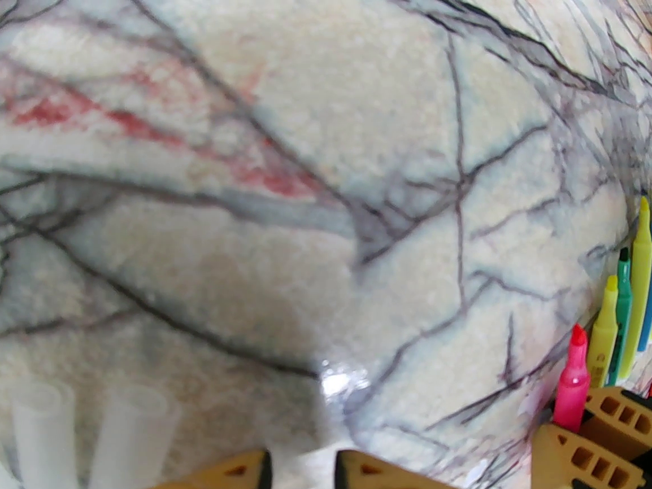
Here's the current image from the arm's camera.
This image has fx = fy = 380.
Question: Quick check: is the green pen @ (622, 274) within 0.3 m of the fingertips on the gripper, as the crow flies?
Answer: yep

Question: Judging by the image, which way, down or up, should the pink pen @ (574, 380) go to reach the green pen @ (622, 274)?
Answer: up

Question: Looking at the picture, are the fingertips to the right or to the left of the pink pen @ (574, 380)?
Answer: left

